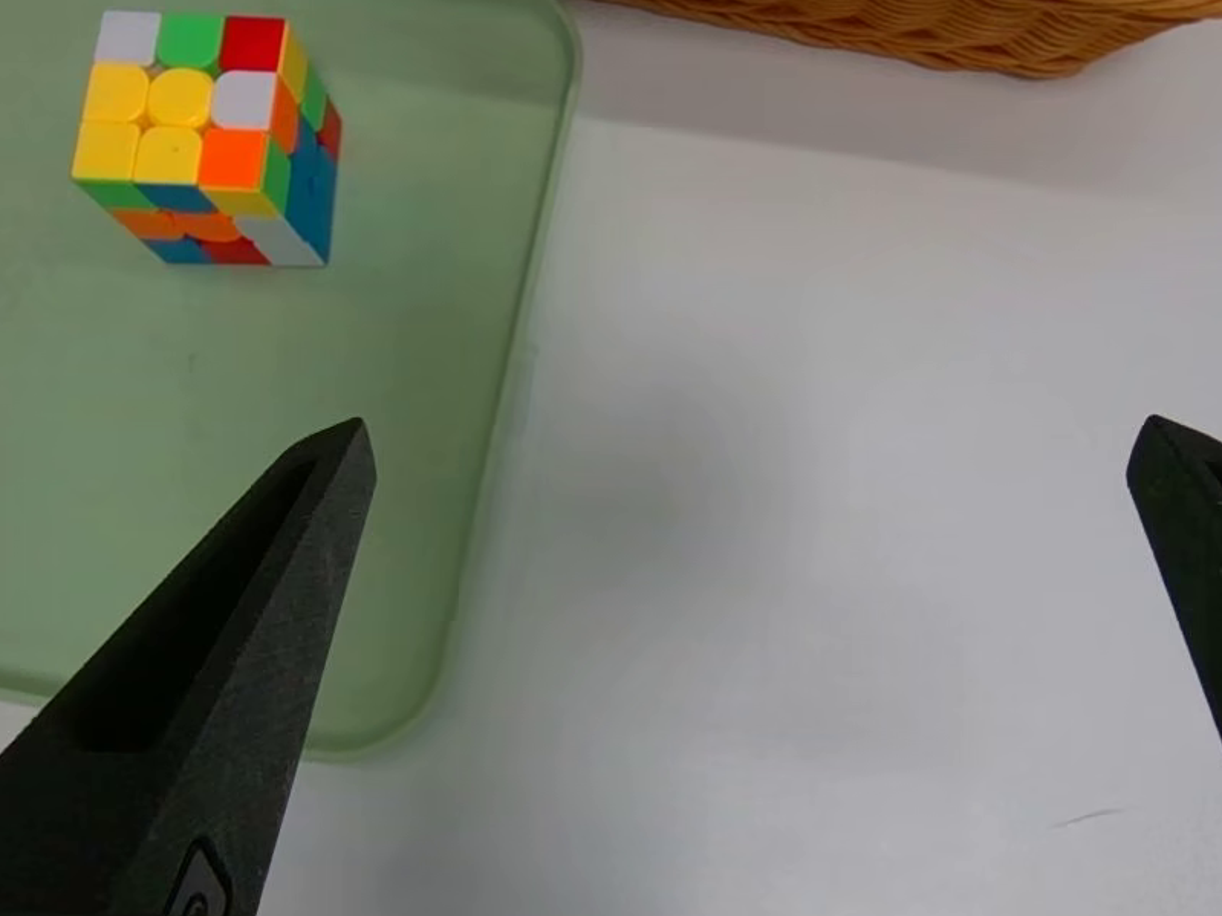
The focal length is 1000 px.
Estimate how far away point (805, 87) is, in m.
0.352
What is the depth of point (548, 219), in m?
0.335
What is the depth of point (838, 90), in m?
0.351
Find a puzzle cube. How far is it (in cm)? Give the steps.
Pixel: (208, 132)
Endpoints: (78, 133), (340, 145)
Size in pixels = sqrt((340 - 78)^2 + (145 - 133)^2) = 262 px
Actual size: about 7.7 cm
Depth = focal length * actual size / size in pixels = 1000 * 7.7 / 262 = 29.4 cm
